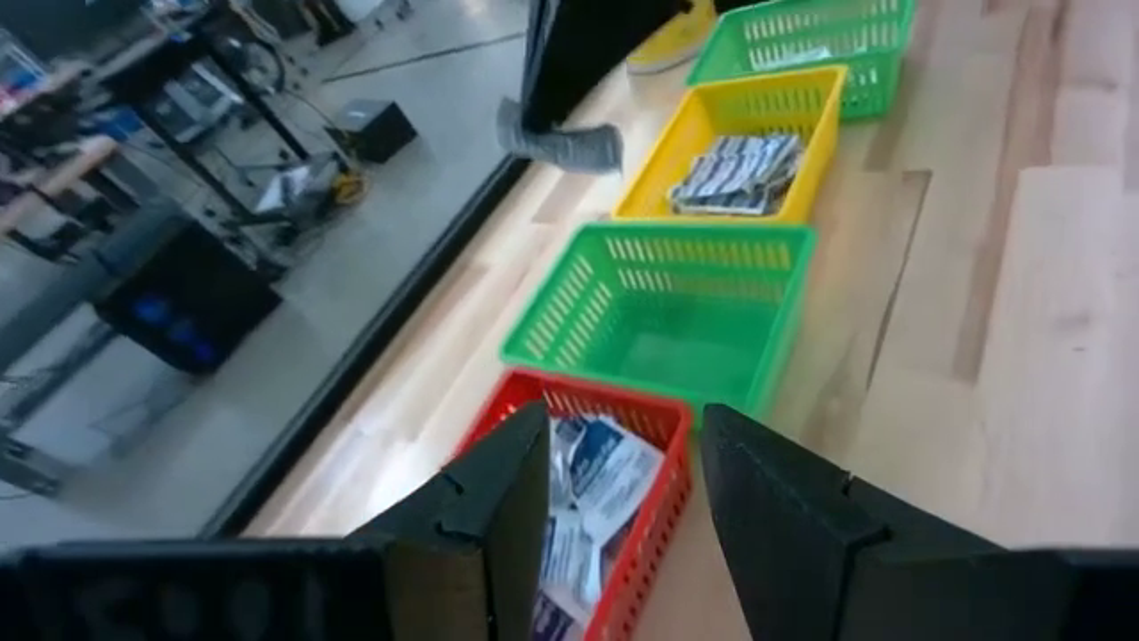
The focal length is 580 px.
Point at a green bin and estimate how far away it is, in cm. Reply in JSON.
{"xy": [851, 32], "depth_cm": 45.6}
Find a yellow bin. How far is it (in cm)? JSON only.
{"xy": [785, 104], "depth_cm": 40.7}
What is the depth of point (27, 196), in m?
2.199
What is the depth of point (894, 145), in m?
0.388
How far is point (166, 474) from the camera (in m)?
2.176
